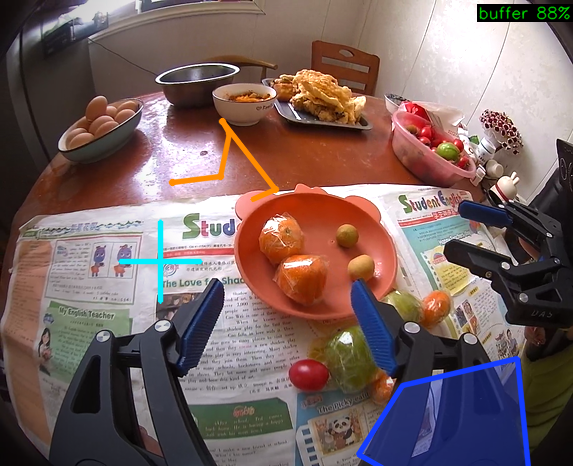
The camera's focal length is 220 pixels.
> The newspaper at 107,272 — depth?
Roughly 6.6 in.
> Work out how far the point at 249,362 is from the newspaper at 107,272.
Roughly 6.5 in.
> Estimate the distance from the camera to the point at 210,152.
Roughly 11.9 in.
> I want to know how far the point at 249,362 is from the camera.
Roughly 5.9 in.
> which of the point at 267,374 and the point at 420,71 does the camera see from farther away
The point at 420,71.
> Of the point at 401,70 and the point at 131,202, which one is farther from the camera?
The point at 401,70.
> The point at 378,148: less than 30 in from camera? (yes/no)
Yes.
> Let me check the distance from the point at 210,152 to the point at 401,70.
Roughly 43.7 in.
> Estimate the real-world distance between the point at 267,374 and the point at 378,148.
Roughly 16.5 in.
